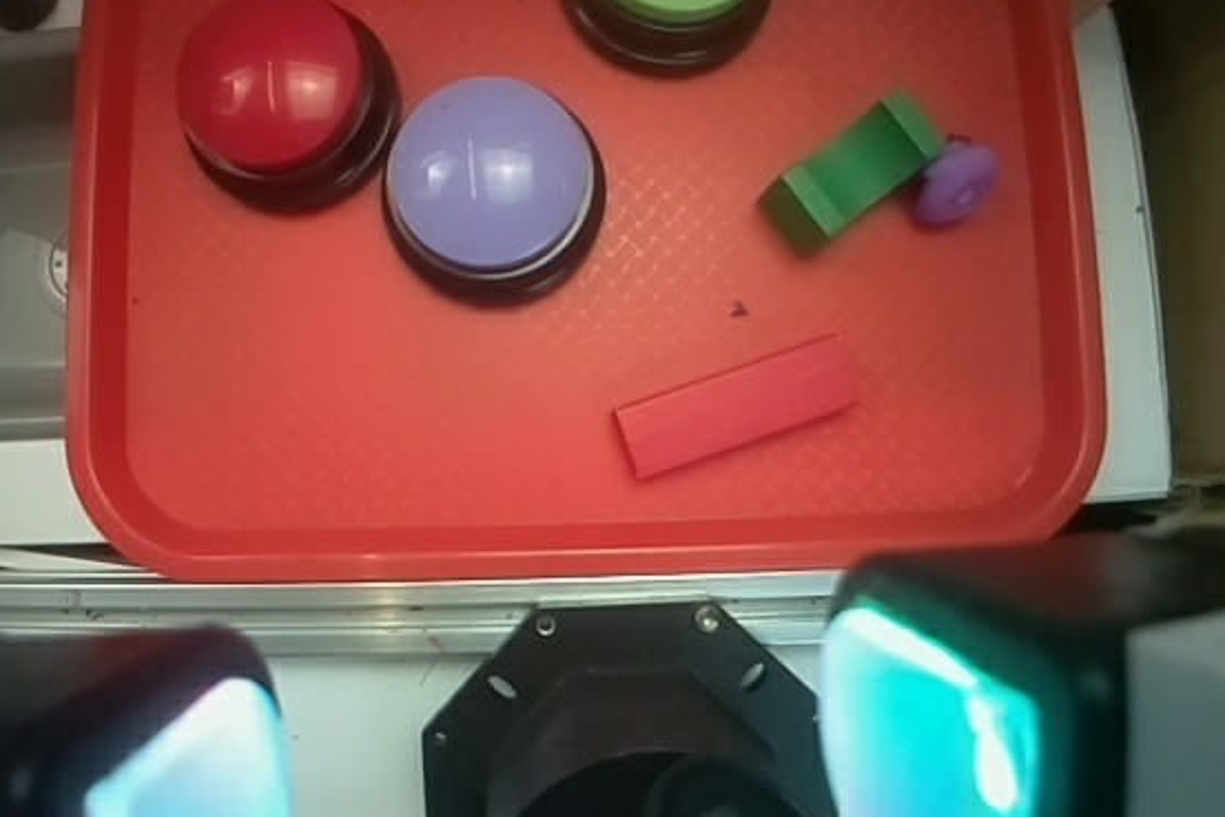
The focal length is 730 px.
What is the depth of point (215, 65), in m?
0.264
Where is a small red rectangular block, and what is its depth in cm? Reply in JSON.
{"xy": [734, 406], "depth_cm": 27.9}
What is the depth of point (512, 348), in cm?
29.1
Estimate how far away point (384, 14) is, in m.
0.298
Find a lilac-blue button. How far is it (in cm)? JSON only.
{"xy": [492, 184], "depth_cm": 26.1}
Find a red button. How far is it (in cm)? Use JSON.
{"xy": [280, 85], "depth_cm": 26.4}
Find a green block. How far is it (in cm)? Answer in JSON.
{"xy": [849, 169], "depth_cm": 27.5}
